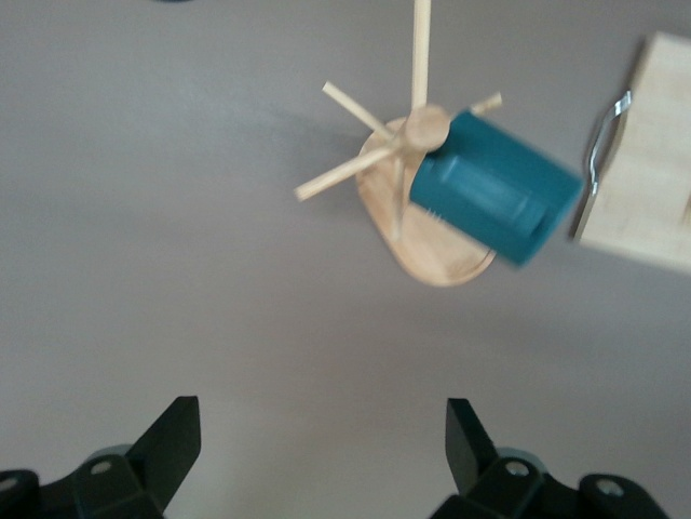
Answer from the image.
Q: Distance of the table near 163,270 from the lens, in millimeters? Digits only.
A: 555
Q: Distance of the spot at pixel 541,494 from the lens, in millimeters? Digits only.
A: 98
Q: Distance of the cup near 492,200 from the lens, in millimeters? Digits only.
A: 260
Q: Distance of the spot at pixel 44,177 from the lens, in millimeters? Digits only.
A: 535
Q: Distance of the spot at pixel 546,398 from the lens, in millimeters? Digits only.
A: 571
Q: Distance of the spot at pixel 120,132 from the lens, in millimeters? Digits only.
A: 520
